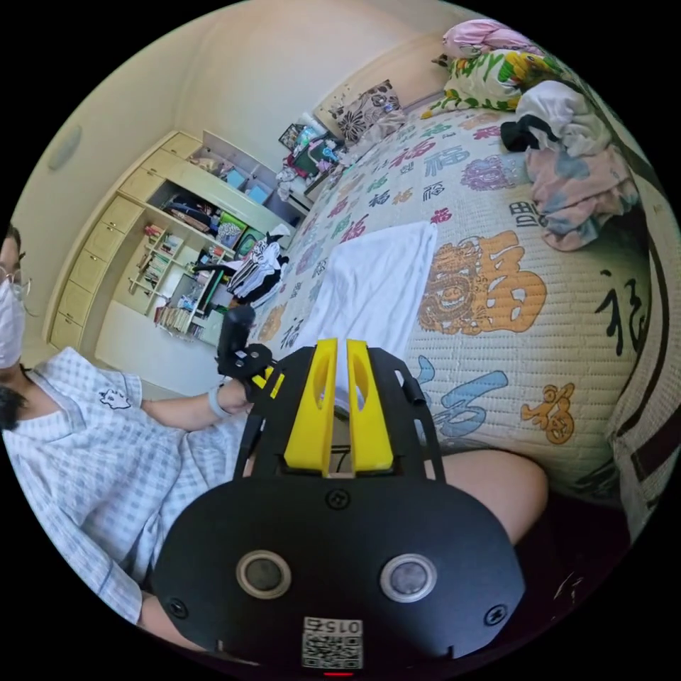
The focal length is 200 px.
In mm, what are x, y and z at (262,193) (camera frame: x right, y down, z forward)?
(-1029, -2029, 2120)

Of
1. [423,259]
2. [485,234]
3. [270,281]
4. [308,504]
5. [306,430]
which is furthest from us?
[270,281]

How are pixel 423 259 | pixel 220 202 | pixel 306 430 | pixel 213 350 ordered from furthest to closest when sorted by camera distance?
1. pixel 213 350
2. pixel 220 202
3. pixel 423 259
4. pixel 306 430

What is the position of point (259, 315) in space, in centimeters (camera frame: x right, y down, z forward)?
(-35.0, -13.0, 84.5)

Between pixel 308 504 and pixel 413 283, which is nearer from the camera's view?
pixel 308 504

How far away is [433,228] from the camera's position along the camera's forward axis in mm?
277

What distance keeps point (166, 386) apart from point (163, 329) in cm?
73.1

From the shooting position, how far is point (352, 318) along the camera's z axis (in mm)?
337

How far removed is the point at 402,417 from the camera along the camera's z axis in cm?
7.2

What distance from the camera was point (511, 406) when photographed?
132mm

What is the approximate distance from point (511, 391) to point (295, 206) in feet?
7.840

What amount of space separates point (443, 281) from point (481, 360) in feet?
0.388

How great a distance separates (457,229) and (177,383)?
297.1cm

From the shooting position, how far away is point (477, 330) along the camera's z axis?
0.180 metres

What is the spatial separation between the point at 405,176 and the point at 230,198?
2.400 m

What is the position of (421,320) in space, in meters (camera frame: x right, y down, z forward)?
(0.105, -0.031, 0.241)

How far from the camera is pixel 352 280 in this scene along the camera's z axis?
1.233 feet

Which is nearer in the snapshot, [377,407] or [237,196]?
[377,407]

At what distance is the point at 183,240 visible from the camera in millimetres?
1864

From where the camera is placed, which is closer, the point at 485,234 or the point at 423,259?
the point at 485,234

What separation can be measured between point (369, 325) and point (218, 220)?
104.13 inches

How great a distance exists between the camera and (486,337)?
17.0 cm

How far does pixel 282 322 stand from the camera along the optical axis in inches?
23.25
